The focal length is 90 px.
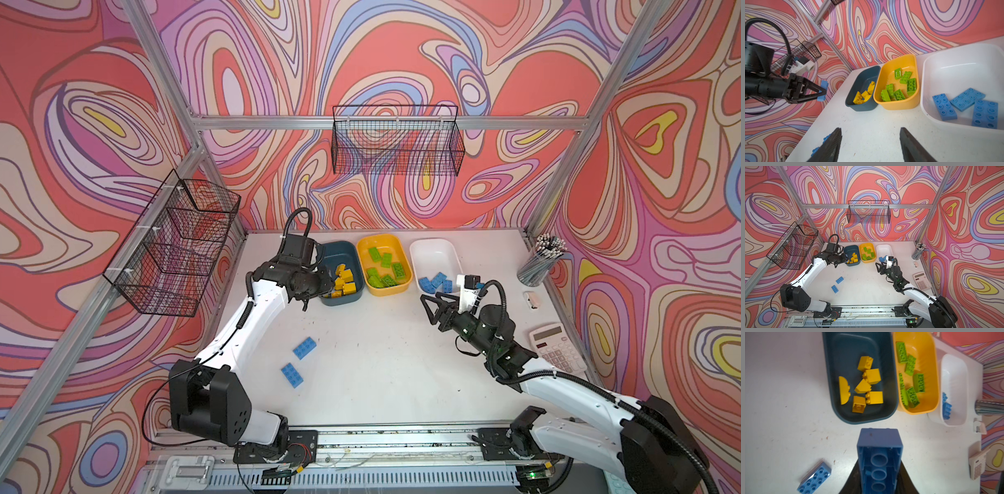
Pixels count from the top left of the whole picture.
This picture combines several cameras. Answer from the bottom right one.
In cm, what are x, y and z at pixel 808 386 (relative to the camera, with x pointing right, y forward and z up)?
(-16.5, 22.4, 5.9)

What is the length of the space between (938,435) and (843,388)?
1.365ft

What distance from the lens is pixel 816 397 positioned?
230mm

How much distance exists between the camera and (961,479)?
452 millimetres

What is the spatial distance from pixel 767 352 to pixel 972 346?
814mm

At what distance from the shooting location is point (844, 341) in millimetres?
251

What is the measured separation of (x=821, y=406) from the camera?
9.19 inches

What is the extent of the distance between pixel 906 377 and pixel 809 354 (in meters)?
0.298

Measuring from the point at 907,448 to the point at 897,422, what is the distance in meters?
0.099

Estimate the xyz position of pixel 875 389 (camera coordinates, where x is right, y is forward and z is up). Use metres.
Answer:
(-0.001, 0.284, 0.065)

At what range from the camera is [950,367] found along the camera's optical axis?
389 mm

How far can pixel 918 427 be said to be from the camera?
0.352 m

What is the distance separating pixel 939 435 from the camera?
0.397 m

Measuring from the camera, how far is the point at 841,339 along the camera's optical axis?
0.247 metres

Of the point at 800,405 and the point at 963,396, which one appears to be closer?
the point at 800,405

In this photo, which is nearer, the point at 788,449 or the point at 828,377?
the point at 828,377

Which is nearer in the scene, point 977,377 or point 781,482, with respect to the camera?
point 781,482
